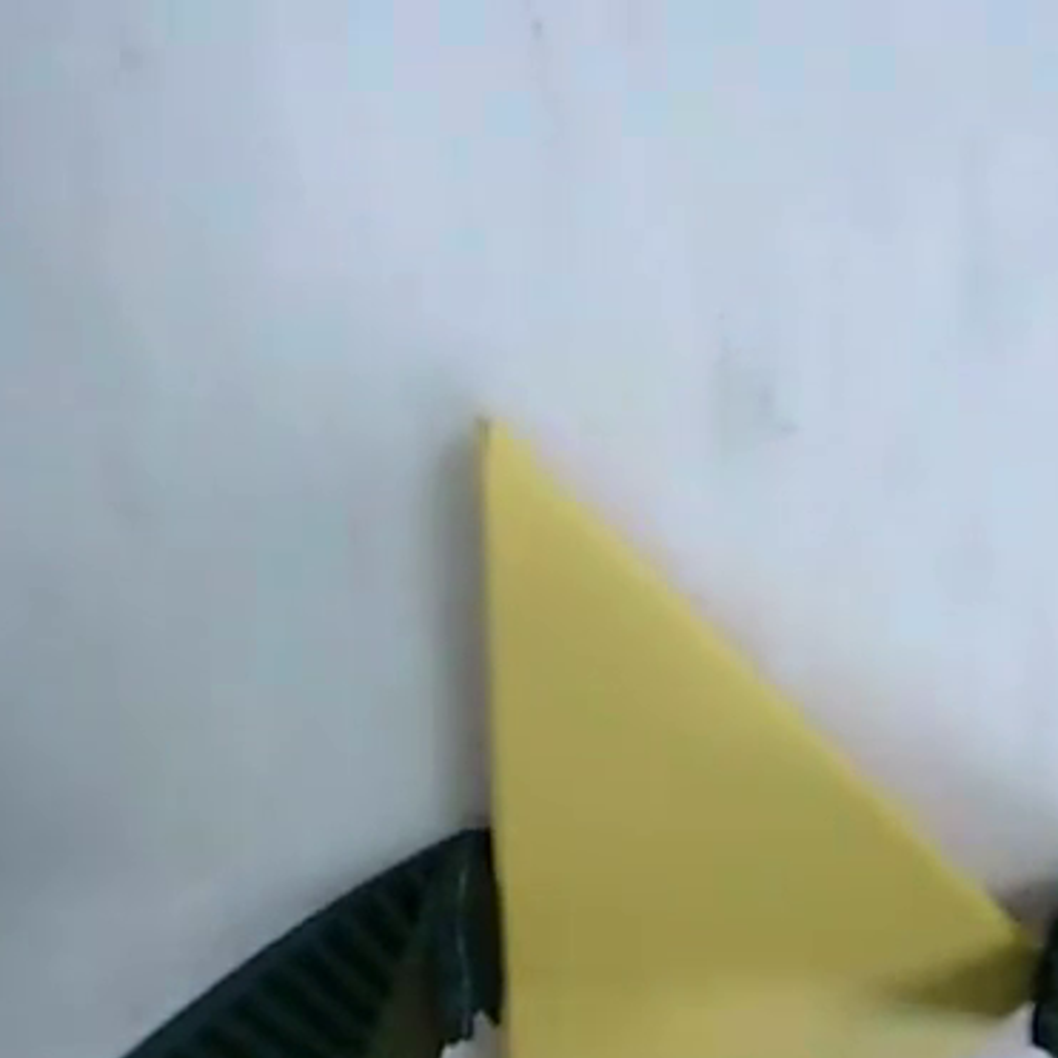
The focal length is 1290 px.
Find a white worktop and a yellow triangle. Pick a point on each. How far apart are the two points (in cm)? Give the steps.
White worktop: at (47, 429), depth ~ 11.3 cm
Yellow triangle: at (645, 771), depth ~ 11.2 cm
Gap in the image plane ~ 6.0 cm
Depth gap = 11.3 - 11.2 = 0.1 cm
Distance = sqrt(gap in the image plane**2 + depth gap**2) = sqrt(6.0**2 + 0.1**2) = 6.0 cm
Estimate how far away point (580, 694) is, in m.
0.109
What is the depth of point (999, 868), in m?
0.116
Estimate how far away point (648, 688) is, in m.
0.109
